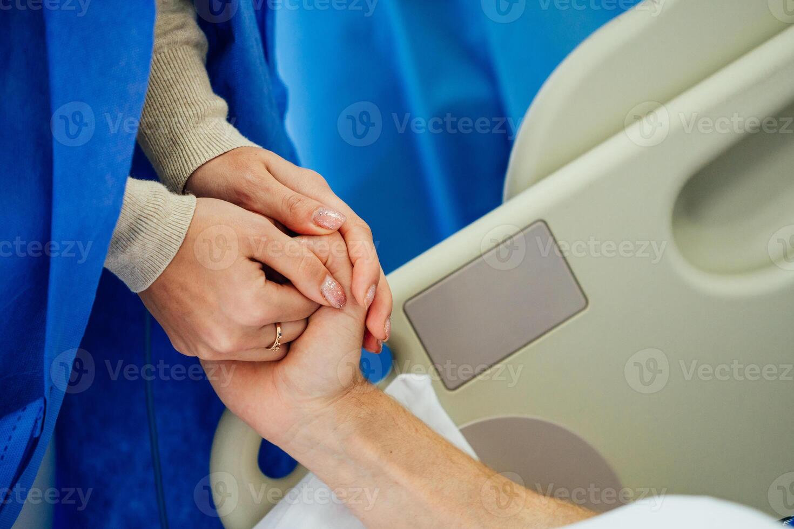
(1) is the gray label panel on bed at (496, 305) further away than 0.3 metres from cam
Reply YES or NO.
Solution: YES.
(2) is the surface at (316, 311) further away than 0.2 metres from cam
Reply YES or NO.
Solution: YES.
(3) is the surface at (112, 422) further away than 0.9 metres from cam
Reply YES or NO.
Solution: NO.
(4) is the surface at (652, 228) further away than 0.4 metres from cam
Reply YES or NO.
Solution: YES.
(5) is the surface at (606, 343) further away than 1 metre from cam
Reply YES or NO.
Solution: NO.
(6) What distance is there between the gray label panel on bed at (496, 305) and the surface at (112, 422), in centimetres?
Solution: Approx. 30.7 centimetres.
